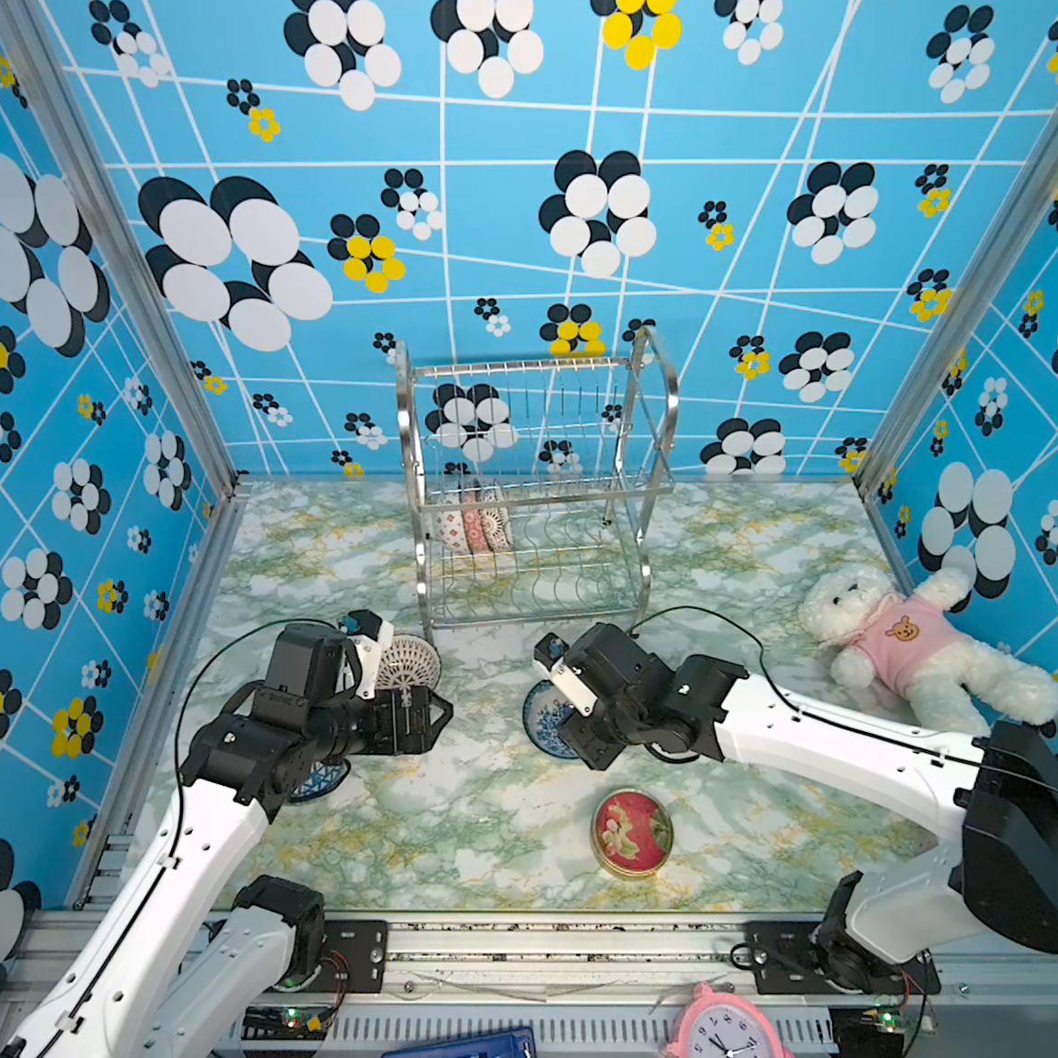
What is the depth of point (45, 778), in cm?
80.1
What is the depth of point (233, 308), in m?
1.006
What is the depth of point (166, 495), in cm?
109.5
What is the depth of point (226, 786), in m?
0.504
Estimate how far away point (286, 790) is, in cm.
53.7
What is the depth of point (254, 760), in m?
0.518
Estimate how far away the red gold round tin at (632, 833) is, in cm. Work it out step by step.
Opposite edges: (600, 864), (663, 802)
Real span: about 10.6 cm
Apparent span = sqrt((663 - 600)^2 + (864 - 802)^2) = 88 px
Focal length: about 670 px
Depth = focal length * real span / apparent span = 670 * 10.6 / 88 = 80.7 cm
